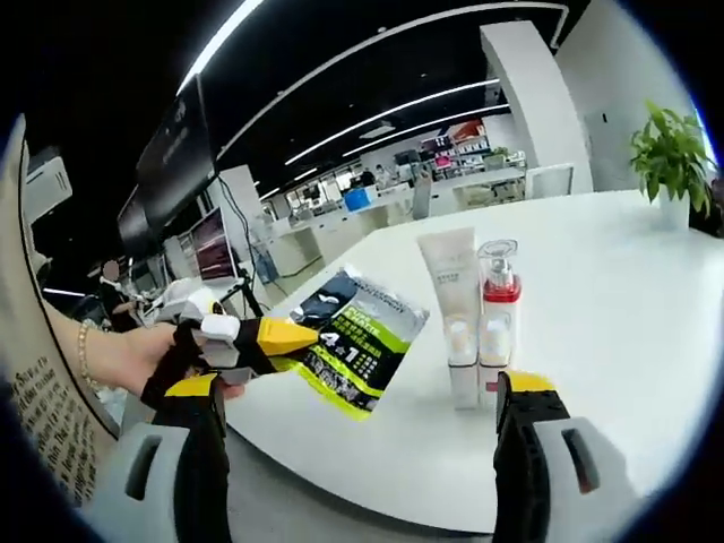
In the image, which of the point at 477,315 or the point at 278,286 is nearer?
the point at 477,315

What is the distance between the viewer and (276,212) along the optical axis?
513.3 cm

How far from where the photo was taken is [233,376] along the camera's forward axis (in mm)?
166

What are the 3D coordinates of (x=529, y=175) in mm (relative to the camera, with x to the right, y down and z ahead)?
(781, -438, 822)

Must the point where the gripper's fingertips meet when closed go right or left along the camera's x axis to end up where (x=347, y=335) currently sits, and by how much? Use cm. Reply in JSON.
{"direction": "left", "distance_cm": 2.1}

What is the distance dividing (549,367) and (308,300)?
11.65 inches

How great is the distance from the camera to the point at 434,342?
0.35m

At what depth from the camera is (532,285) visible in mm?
360

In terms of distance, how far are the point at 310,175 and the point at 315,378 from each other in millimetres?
5676

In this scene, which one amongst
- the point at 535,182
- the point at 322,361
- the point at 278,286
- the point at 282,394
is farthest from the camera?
the point at 278,286

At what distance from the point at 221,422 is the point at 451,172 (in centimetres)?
497.4

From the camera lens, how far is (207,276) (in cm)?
78.2

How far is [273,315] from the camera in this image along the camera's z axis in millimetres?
686

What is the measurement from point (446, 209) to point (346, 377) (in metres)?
2.27

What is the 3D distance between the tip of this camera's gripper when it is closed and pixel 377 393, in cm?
4.9

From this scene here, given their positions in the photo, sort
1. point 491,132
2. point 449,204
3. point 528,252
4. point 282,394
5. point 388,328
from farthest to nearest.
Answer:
1. point 491,132
2. point 449,204
3. point 528,252
4. point 282,394
5. point 388,328

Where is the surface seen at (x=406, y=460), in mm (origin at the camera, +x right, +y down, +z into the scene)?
(48, 194, 183)

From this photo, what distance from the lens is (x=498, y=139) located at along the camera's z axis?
4.19m

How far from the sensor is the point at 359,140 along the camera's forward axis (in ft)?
16.67

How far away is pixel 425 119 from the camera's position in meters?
4.54

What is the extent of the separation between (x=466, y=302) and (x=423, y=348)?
0.15m

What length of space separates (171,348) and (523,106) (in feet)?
9.33

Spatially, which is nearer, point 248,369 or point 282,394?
point 248,369

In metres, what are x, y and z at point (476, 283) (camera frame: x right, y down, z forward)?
(0.115, 0.012, 0.215)

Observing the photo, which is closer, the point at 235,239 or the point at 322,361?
the point at 322,361

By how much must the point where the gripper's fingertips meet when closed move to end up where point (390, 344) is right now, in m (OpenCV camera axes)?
(0.016, 0.008, 0.072)

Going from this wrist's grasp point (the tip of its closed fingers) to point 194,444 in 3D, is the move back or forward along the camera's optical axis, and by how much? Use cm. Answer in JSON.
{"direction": "back", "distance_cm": 8.0}
